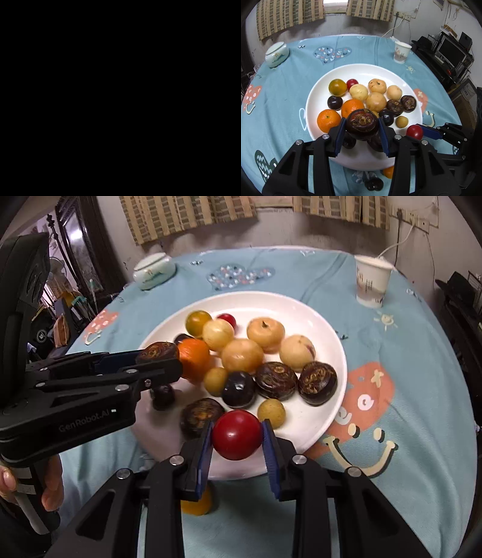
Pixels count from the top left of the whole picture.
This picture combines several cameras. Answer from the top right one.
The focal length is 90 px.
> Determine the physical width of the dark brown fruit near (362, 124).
0.039 meters
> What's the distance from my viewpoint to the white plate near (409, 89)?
0.223 meters
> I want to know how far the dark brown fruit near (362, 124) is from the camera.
0.102 meters
